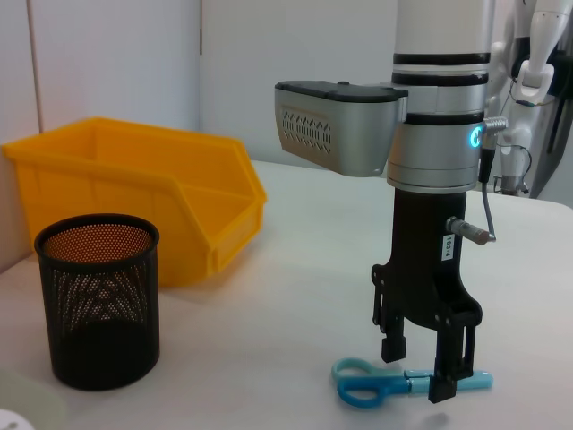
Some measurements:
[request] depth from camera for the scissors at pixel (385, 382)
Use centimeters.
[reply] Around 40.8cm.
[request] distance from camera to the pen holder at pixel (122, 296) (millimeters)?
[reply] Around 375mm.
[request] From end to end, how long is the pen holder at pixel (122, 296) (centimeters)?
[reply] Around 12.8cm.
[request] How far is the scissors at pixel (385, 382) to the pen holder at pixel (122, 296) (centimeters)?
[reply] Around 20.1cm.
